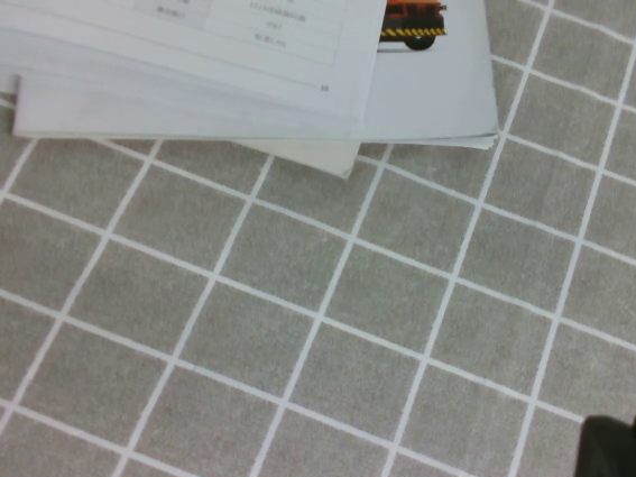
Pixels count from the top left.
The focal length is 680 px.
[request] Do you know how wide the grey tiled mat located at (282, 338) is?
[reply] Something like 44 mm.
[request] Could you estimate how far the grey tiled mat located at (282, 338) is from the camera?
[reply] About 290 mm.
